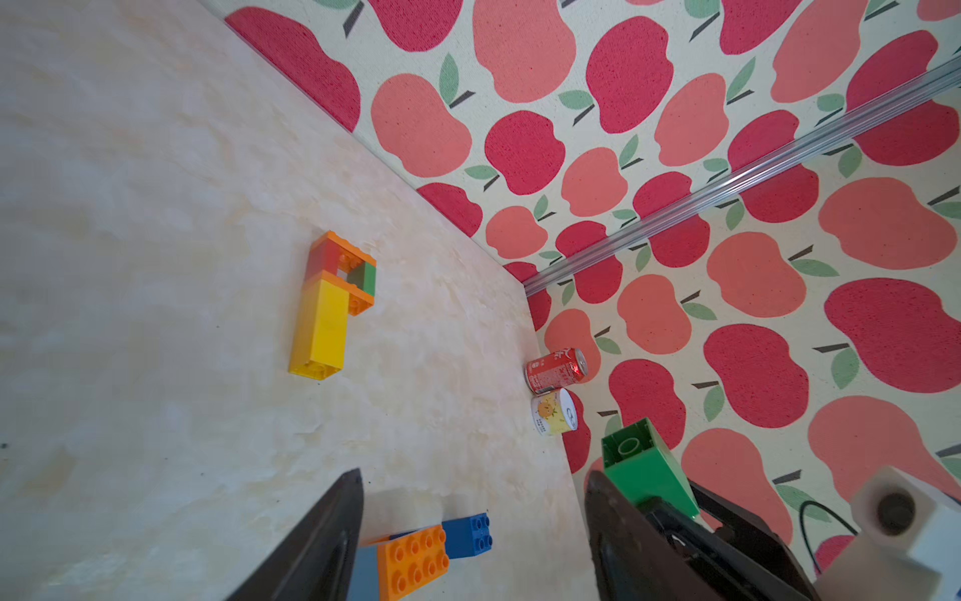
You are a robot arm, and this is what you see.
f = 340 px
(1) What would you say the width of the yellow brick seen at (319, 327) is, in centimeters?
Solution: 4.3 centimeters.
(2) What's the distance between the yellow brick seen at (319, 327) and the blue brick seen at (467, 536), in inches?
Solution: 9.6 inches.
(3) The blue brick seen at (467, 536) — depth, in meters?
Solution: 0.340 meters.
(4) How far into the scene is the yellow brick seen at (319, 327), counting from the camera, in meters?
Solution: 0.293 meters.
